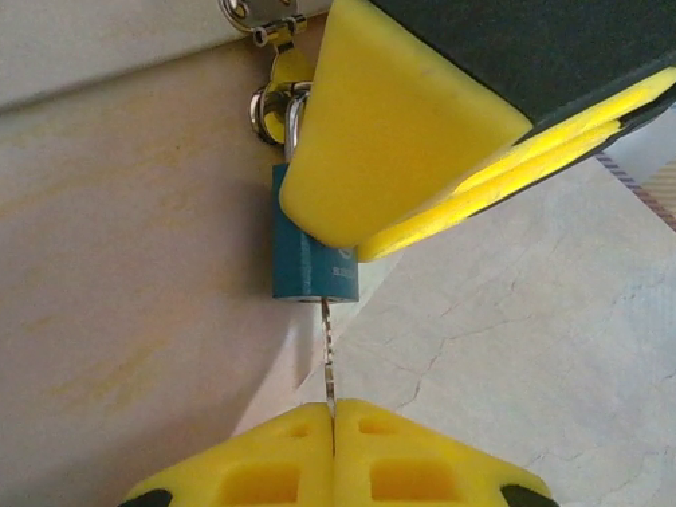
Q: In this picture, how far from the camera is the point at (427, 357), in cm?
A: The point at (427, 357) sits about 31.7 cm away.
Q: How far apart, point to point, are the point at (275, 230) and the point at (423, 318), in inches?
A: I'd say 9.5 in.
